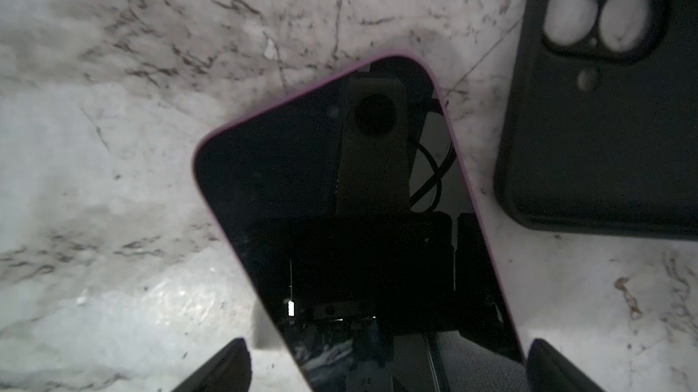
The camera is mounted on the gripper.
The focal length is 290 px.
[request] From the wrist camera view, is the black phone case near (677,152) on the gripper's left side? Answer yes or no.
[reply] no
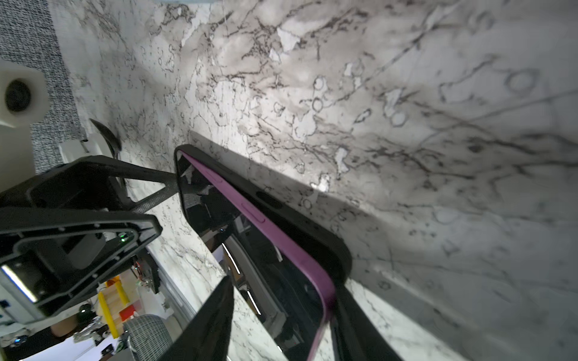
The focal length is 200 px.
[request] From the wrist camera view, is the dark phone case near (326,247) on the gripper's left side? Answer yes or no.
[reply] no
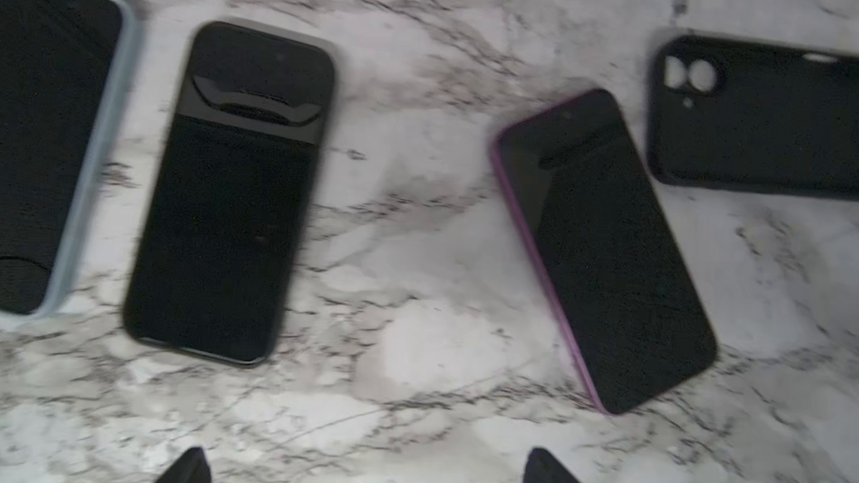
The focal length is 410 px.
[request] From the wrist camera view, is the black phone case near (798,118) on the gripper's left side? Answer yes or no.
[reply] no
